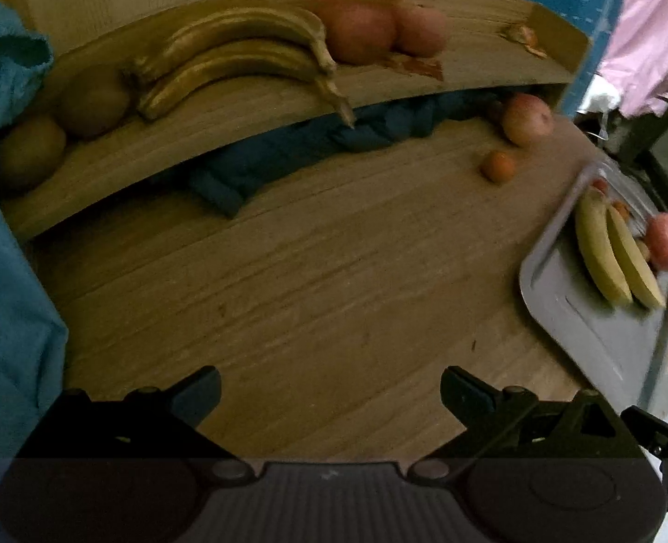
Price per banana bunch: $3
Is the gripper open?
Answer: Yes, it's open.
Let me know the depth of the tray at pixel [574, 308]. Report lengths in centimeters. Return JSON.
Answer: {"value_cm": 24.9}
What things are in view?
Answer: There are bananas, round reddish fruits, brown roundish fruits, a small orange fruit, blue cloths, a metal tray, a wooden shelf and a black gripper.
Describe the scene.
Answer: A black two-fingered gripper faces a wooden surface with a raised wooden shelf along the back. Bananas and round fruits sit on the shelf, and more fruit lies on a gray tray at the right. Blue cloth lies under the shelf and along the left side.
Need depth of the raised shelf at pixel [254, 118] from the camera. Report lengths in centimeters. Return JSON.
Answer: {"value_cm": 22.2}
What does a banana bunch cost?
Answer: $3 per bunch
